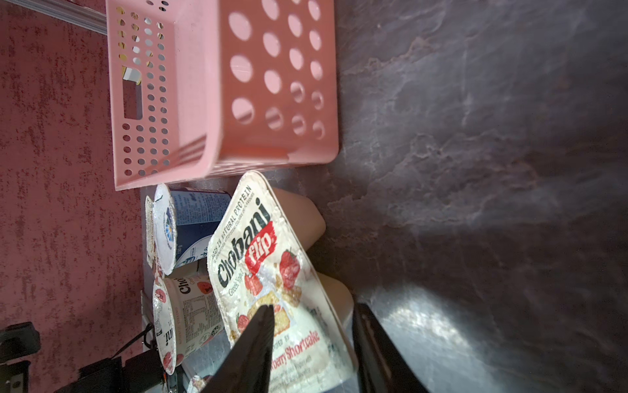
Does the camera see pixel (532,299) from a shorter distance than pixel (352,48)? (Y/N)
Y
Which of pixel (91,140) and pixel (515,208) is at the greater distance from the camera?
pixel (91,140)
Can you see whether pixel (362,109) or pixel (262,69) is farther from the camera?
pixel (362,109)
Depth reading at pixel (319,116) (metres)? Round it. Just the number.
0.12
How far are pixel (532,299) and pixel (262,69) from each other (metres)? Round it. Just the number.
0.13
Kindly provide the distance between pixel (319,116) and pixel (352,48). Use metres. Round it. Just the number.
0.05
